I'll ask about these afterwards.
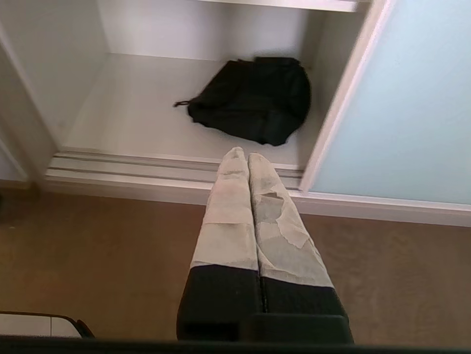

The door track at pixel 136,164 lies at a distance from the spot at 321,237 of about 53.5 centimetres.
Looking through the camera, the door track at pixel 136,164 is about 84.8 centimetres away.
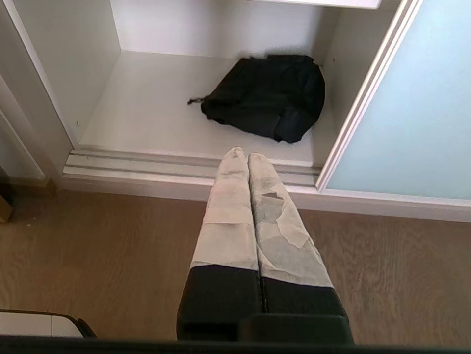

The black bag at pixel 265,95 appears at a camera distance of 91.2 centimetres.
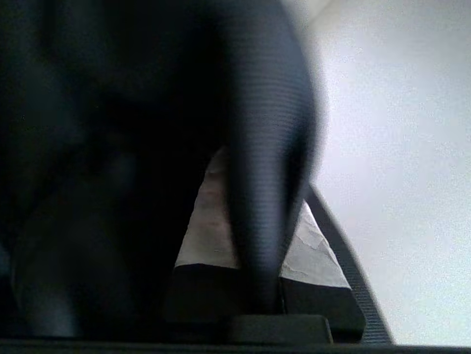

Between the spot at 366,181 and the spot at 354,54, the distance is 15.6 centimetres.
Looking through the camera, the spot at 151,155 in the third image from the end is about 86.2 centimetres away.
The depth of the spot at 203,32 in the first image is 106.3 centimetres.
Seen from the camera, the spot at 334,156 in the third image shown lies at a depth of 35.4 centimetres.
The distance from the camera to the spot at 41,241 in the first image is 76.7 centimetres.
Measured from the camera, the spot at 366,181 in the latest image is 33.0 centimetres away.
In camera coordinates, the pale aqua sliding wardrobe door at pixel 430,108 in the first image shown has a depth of 62.1 centimetres.
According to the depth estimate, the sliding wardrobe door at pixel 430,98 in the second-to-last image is 60.6 centimetres from the camera.
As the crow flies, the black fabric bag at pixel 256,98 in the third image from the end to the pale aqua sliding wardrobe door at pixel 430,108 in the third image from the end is 43.3 centimetres.
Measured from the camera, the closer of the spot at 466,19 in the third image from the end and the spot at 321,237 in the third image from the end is the spot at 466,19 in the third image from the end.
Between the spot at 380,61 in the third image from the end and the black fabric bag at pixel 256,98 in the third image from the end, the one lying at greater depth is the black fabric bag at pixel 256,98 in the third image from the end.
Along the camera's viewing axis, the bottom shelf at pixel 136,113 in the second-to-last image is 95.1 centimetres out.
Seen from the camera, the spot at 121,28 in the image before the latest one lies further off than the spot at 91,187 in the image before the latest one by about 22.2 centimetres.
